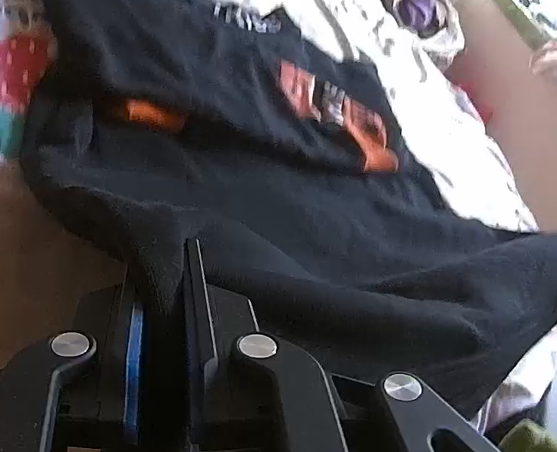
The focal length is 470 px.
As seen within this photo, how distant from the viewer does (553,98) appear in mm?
1601

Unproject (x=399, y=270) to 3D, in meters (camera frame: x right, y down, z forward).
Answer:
(0.091, 0.035, 0.340)

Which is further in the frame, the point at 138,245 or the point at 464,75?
the point at 464,75

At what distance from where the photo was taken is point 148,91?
276 millimetres

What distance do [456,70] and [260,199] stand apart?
1.905 m

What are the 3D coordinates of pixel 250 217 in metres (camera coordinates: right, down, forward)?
(-0.017, -0.005, 0.292)

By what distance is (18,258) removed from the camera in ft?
0.620

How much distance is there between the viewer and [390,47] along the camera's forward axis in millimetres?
729

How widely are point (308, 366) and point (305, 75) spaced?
15.69 inches

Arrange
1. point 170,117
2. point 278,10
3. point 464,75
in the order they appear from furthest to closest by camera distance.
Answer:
point 464,75 → point 278,10 → point 170,117

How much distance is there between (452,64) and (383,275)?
6.047 feet

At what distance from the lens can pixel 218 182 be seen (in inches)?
11.57

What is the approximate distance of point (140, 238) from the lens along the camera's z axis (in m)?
0.115

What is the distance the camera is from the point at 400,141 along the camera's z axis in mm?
474

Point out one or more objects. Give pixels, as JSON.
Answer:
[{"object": "black shirt", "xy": [238, 237]}]

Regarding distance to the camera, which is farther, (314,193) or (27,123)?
(314,193)

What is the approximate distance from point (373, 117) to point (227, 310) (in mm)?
402

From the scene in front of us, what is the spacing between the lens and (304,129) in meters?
0.377
